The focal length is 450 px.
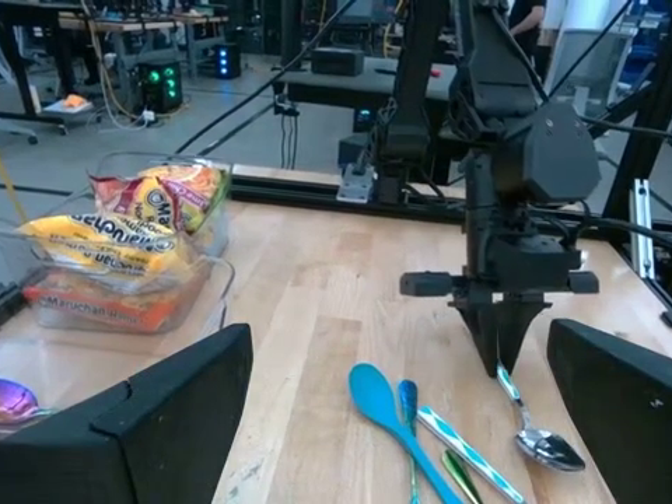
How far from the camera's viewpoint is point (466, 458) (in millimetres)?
334

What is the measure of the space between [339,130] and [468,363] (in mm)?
3537

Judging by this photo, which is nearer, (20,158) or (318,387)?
(318,387)

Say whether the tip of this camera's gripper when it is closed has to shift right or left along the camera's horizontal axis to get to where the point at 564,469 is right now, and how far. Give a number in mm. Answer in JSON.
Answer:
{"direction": "right", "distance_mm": 152}

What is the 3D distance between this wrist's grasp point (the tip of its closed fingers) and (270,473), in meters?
0.26

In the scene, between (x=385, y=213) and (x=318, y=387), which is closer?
(x=318, y=387)

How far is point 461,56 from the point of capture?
428mm

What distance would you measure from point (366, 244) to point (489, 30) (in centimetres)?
31.5

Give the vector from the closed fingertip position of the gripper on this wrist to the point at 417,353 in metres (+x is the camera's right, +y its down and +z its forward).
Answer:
(0.066, 0.080, 0.335)

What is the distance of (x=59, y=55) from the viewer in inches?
152.31

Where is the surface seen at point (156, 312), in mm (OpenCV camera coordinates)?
(-173, 59, 442)

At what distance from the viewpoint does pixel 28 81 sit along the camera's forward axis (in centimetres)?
389.3

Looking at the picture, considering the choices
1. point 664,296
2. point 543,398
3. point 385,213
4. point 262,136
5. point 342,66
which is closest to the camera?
point 543,398

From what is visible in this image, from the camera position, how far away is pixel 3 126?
12.226 feet

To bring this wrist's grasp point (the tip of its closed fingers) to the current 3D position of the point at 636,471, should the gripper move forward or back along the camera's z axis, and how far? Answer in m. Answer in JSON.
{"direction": "back", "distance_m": 0.033}

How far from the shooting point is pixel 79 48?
4050mm

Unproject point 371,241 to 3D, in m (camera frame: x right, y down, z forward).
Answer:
(0.052, -0.015, 0.653)

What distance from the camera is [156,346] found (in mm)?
435

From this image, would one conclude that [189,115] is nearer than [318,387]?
No

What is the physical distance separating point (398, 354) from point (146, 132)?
4067 mm

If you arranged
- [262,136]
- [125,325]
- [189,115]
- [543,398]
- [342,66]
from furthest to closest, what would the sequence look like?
[189,115], [262,136], [342,66], [125,325], [543,398]

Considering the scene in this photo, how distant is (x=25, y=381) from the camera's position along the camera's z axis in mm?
388

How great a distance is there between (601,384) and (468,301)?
336 mm

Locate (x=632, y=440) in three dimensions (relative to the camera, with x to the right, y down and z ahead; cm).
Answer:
(5.2, 3.3, 7.7)

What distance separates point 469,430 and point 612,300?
312 millimetres

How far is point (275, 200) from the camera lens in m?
0.75

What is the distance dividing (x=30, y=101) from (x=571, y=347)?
4.54 m
